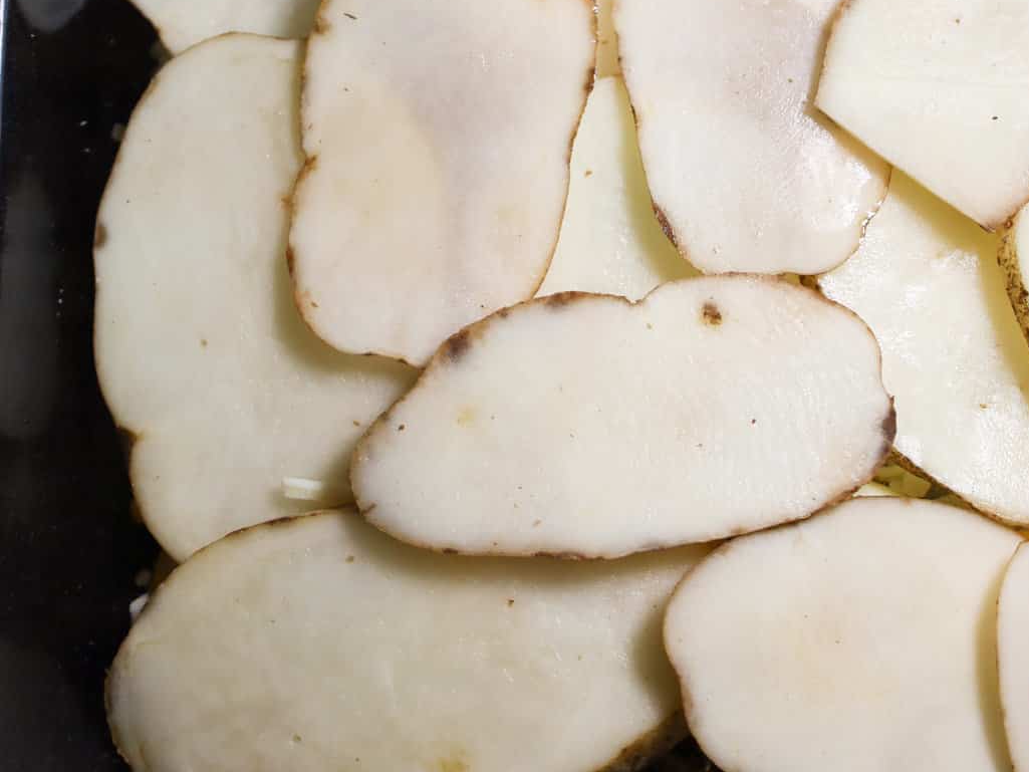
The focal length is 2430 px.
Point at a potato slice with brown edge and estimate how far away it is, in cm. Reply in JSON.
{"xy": [387, 692], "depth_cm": 42.3}
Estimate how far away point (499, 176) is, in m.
0.44
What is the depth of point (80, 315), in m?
0.45
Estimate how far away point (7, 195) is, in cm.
44.0
